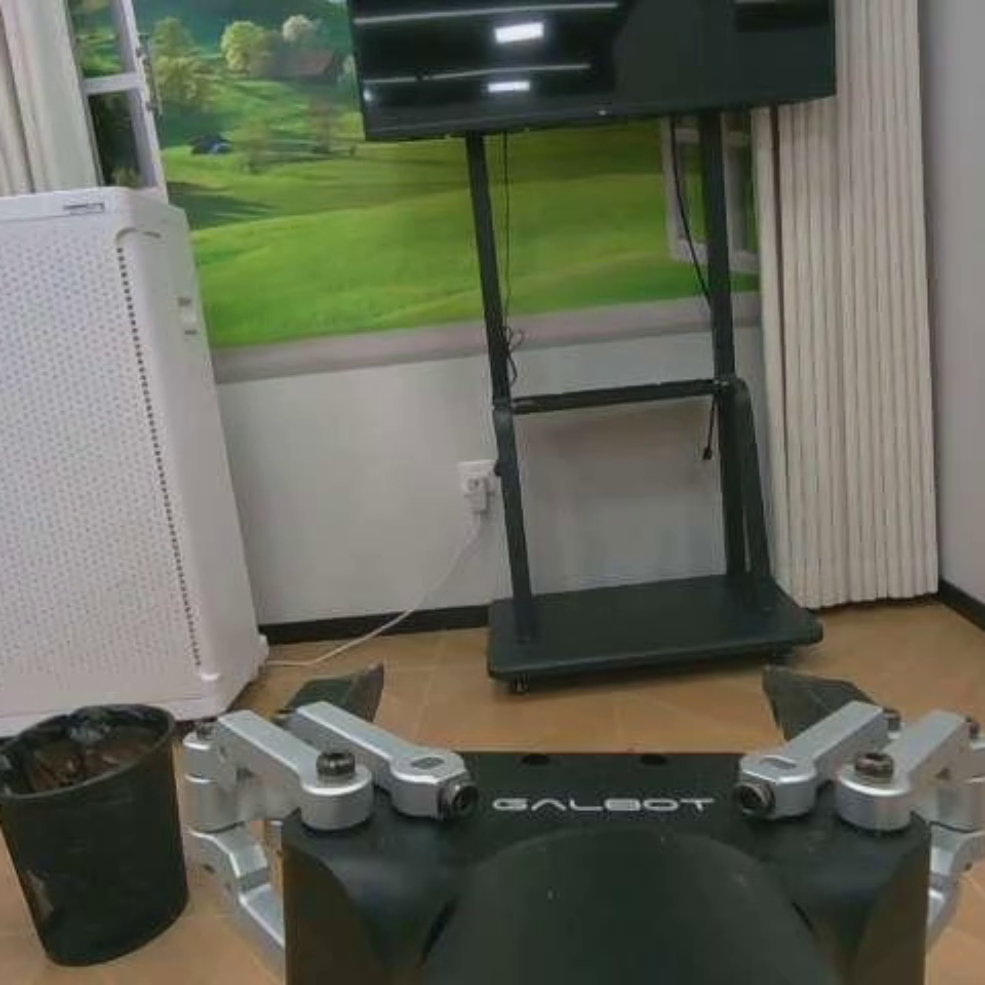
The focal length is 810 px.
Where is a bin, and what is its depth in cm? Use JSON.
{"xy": [85, 832], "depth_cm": 98.1}
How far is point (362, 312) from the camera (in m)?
1.93
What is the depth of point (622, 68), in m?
1.59
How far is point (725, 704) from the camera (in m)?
1.55
